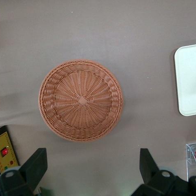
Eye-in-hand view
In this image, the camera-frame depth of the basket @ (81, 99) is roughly 60cm.
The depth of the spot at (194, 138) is 63cm.
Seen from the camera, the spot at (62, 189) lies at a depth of 68cm.
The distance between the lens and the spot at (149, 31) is 56cm.
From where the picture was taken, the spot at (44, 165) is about 15cm away.
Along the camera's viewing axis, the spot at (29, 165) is 12cm out.
